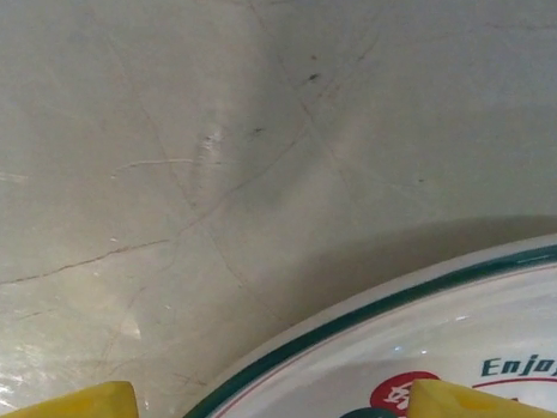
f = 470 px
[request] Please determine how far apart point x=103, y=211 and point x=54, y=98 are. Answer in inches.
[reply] 0.8 inches
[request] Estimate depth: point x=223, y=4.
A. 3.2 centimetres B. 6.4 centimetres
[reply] B
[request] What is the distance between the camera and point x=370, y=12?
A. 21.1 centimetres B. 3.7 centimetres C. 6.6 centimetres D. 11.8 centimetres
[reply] C
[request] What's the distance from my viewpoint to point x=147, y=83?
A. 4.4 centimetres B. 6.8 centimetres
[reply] B
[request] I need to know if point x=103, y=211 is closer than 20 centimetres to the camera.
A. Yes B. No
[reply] A
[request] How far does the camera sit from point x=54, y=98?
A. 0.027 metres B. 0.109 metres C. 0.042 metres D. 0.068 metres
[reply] D
